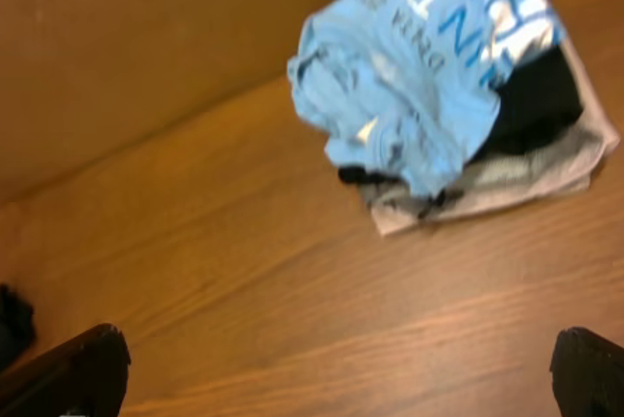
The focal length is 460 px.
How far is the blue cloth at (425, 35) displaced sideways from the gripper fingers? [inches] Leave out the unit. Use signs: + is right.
3.0
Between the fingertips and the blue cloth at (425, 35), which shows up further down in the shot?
the fingertips
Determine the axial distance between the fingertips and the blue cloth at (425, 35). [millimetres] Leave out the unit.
365
